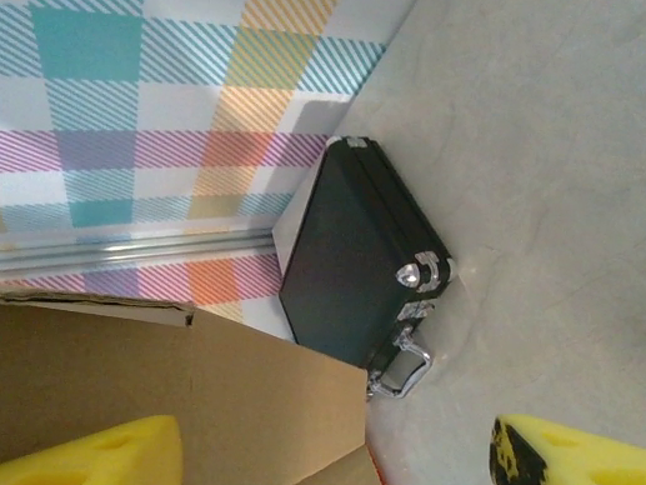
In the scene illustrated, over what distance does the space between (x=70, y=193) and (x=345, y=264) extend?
16.21 inches

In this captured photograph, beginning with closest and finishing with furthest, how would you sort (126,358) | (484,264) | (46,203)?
(126,358)
(484,264)
(46,203)

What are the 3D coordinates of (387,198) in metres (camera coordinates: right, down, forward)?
(0.065, -0.044, 0.493)

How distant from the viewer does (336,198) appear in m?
0.54

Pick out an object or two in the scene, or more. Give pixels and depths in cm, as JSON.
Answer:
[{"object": "black case", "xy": [351, 268], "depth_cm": 51.8}]

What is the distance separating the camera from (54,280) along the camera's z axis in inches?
32.14

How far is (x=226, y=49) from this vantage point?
499 mm

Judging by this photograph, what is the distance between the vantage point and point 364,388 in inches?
14.13

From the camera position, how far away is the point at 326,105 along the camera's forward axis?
0.63 metres

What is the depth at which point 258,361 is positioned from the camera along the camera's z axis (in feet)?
0.54

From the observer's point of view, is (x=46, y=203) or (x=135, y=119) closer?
(x=135, y=119)

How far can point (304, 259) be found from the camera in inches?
24.99

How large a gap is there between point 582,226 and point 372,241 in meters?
0.19

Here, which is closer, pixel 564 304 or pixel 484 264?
pixel 564 304

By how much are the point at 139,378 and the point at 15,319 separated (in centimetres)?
3.0

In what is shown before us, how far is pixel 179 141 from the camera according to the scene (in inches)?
24.80

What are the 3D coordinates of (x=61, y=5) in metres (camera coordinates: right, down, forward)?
(-0.216, -0.196, 0.410)

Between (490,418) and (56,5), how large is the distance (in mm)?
517
